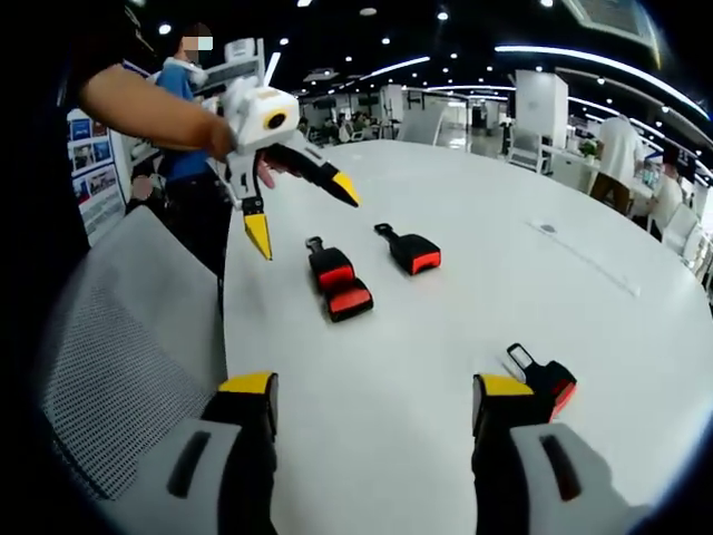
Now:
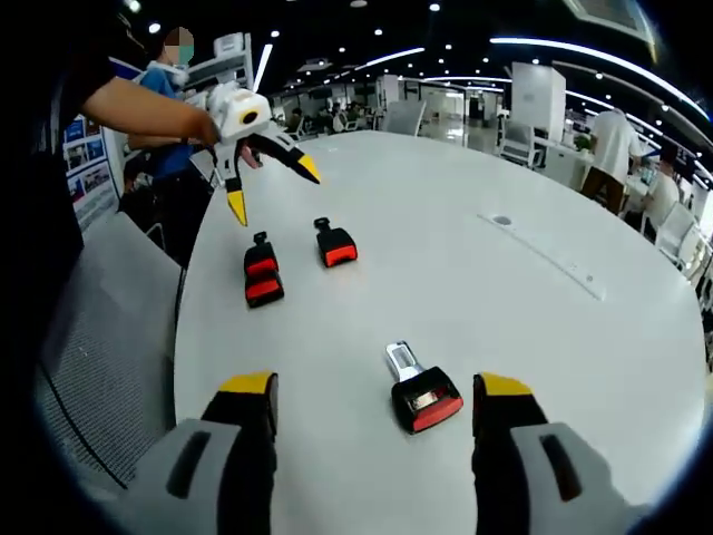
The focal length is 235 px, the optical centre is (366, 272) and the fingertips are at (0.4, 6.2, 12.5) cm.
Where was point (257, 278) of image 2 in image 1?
[334, 287]
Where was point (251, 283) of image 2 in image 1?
[331, 294]
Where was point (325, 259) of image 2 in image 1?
[410, 266]
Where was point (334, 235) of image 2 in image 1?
[413, 241]
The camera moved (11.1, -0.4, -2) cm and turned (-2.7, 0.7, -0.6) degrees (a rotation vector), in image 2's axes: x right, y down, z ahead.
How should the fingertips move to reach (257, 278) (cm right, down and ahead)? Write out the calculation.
In image 1: (334, 287)
Lens distortion: too large to triangulate
Depth by eye ≈ 29.0 cm
Right of the camera ≈ -14.4 cm
Down from the camera ≈ 0.7 cm
From the fingertips = (right, down, depth) - fingertips = (-14.4, 0.7, 29.0) - (0.4, 6.2, 12.5) = (-14.8, -5.5, 16.5) cm
Between the fingers? no
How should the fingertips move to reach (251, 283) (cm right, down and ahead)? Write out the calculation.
In image 1: (331, 294)
Lens distortion: too large to triangulate
Depth by eye ≈ 27.7 cm
Right of the camera ≈ -14.8 cm
Down from the camera ≈ 1.4 cm
From the fingertips = (right, down, depth) - fingertips = (-14.8, 1.4, 27.7) - (0.4, 6.2, 12.5) = (-15.2, -4.8, 15.2) cm
Between the fingers? no
